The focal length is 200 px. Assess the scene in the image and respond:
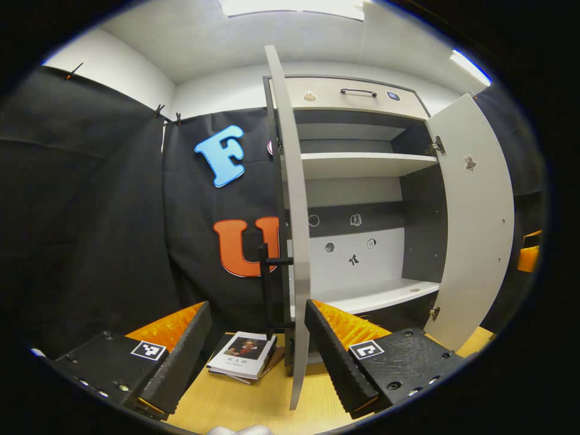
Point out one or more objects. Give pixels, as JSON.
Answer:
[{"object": "wooden floor", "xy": [246, 399]}]

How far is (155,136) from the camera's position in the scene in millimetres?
719

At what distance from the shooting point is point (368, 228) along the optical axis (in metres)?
0.626

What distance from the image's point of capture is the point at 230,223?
796 mm

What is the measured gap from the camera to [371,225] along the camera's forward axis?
2.058 ft

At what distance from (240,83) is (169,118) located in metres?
0.751

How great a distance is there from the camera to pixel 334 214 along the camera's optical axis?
62.0 cm

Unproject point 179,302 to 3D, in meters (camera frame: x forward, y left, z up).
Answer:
(0.767, 0.542, -0.495)

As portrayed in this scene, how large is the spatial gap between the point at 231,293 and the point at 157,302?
35.8cm

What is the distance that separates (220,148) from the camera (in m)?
0.810

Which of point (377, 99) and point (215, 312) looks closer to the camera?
point (377, 99)

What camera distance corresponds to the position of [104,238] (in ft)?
1.485

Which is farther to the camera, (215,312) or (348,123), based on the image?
(215,312)

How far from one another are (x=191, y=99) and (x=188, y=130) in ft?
2.576

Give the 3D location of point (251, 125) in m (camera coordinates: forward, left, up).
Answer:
(0.825, 0.170, 0.504)

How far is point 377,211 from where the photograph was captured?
63.1 cm

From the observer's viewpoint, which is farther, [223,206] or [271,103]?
[223,206]

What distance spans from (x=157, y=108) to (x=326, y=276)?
1.215 m
